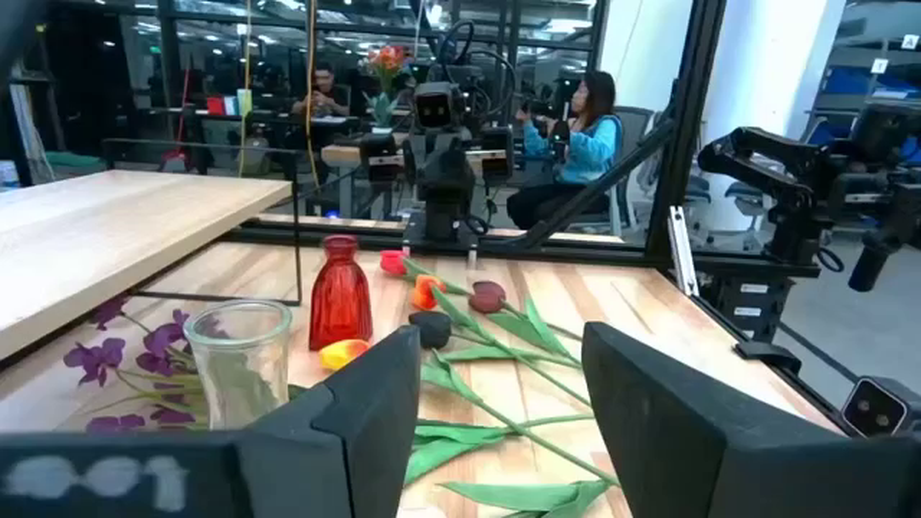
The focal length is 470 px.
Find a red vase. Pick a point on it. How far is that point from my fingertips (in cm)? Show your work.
Where the fingertips would meet: at (506, 344), depth ≈ 11.0 cm
Red vase: at (340, 300), depth ≈ 44.4 cm
Forward = object depth − fingertip depth = 44.4 − 11.0 = 33.4 cm
Right of the fingertips ≈ -12.7 cm
Down from the fingertips ≈ 1.6 cm
Total distance = √(forward² + right² + down²) = √(33.4² + (-12.7)² + 1.6²) = 35.8 cm
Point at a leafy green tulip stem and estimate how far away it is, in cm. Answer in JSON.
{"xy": [478, 402], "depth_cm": 39.1}
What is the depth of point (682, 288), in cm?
69.6
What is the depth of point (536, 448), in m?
0.352
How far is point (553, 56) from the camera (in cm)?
413.7
